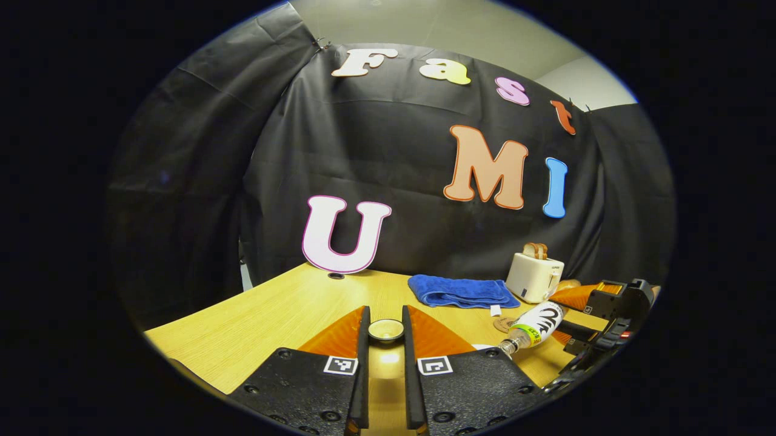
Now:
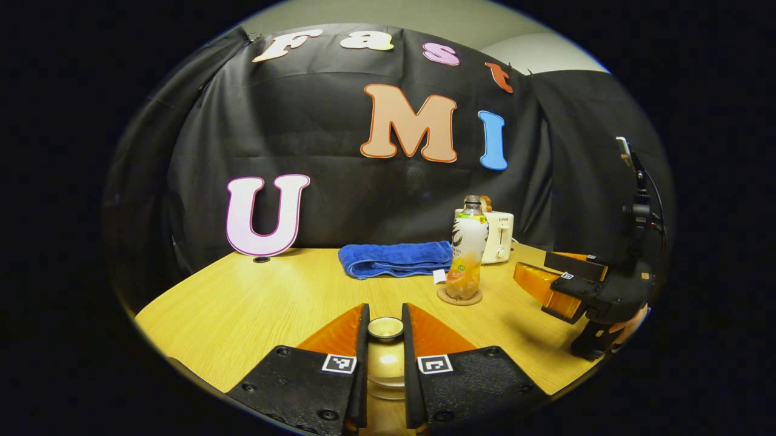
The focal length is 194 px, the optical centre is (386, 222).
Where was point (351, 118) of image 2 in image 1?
[436, 157]
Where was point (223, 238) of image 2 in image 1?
[297, 249]
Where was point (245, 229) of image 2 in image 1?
[324, 245]
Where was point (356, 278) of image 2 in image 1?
[427, 305]
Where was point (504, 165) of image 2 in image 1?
[562, 213]
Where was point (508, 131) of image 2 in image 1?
[570, 179]
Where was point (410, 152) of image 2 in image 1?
[485, 198]
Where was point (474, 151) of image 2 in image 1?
[539, 198]
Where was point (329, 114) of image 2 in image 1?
[416, 150]
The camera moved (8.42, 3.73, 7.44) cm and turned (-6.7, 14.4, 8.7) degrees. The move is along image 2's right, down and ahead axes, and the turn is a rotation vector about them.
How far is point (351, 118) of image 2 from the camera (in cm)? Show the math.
In image 1: (436, 157)
Lens distortion: too large to triangulate
Depth by eye ≈ 54.1 cm
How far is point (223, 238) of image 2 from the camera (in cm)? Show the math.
In image 1: (297, 249)
Lens distortion: too large to triangulate
Depth by eye ≈ 48.6 cm
